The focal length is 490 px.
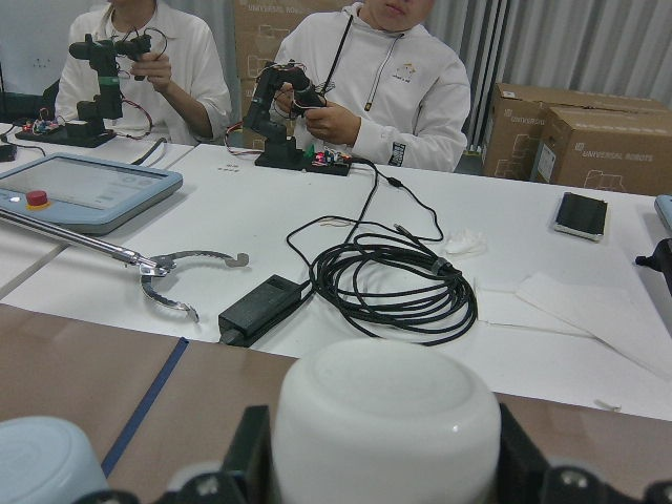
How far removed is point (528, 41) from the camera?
2.832 meters

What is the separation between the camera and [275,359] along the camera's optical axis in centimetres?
45.0

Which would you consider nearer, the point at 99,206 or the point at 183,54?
the point at 99,206

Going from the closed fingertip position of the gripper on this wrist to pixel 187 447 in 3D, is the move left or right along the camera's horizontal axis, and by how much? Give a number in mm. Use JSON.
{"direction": "left", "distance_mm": 125}

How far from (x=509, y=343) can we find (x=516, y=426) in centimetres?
49.6

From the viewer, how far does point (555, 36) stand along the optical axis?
9.167 ft

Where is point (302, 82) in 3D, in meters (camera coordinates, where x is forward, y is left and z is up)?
(1.080, 0.078, 0.375)

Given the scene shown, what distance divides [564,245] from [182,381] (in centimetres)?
65.0

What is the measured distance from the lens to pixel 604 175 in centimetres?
236.5

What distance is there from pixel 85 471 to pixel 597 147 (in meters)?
2.551

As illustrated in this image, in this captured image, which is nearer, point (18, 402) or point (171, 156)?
point (18, 402)

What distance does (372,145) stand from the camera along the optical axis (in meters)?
1.177

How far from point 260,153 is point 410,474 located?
3.307 ft

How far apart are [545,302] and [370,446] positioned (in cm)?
63.0

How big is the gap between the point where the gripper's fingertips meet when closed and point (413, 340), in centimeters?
44.0

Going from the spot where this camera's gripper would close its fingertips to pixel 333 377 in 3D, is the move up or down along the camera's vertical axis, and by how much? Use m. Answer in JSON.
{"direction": "up", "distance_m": 0.026}

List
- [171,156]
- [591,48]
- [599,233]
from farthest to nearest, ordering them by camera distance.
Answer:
[591,48] > [171,156] > [599,233]

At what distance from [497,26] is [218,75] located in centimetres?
202.4

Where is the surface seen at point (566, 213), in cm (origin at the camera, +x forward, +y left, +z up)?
(88.4, -41.3, 7.0)

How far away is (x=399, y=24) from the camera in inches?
48.25

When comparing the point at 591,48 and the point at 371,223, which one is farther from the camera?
the point at 591,48

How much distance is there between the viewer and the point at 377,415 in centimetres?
10.8

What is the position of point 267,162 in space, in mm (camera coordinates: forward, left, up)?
(1030, 150, 190)

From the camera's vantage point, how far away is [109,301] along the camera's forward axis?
625 millimetres

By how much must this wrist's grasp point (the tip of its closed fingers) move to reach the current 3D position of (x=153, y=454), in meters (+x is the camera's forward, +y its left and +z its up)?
(0.201, 0.148, -0.092)

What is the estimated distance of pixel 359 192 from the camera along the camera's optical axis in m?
0.946

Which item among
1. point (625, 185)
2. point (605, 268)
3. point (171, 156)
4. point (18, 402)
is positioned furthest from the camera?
point (625, 185)
